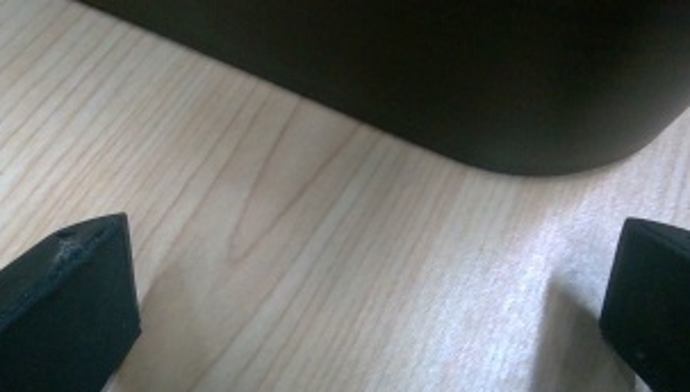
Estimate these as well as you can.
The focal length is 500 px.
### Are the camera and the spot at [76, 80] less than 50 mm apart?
No

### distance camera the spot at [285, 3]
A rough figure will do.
About 95 mm

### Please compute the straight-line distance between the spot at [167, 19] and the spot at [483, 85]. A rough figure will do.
About 76 mm

